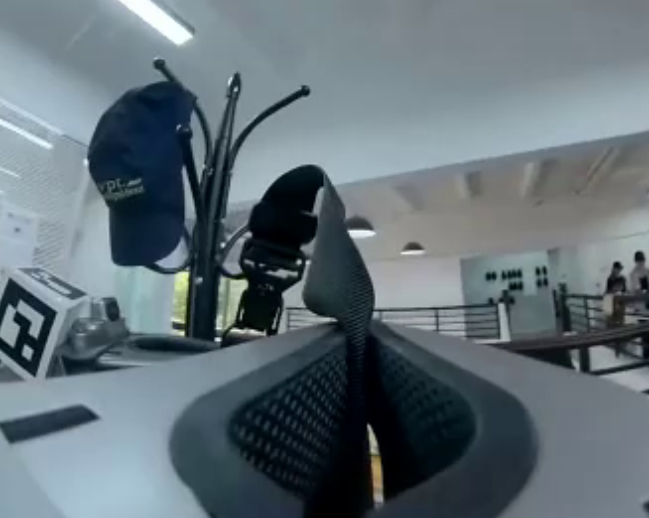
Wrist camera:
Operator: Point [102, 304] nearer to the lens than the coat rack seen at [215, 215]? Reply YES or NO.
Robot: YES
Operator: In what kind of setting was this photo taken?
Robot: An indoor space with white walls and railings.
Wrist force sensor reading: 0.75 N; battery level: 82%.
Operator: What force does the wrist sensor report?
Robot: The wrist sensor reports a force of 0.75 N.
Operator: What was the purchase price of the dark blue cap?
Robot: The photo cannot show that.
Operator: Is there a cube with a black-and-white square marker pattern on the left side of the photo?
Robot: Yes, there is.
